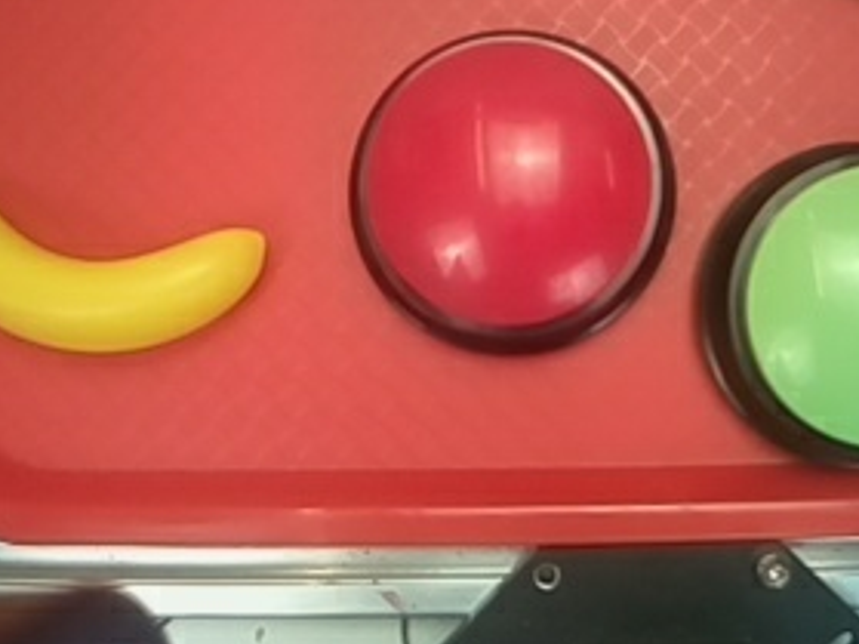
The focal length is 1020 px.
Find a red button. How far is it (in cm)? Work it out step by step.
Position in the image: (509, 161)
Endpoints: (355, 191), (669, 191)
Size in pixels = 669 - 355 = 314 px
True size ≈ 7.8 cm
Distance = focal length × true size / size in pixels = 1020 × 7.8 / 314 = 25.3 cm
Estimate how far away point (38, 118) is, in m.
0.278
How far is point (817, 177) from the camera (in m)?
0.255
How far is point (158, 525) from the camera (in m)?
0.263
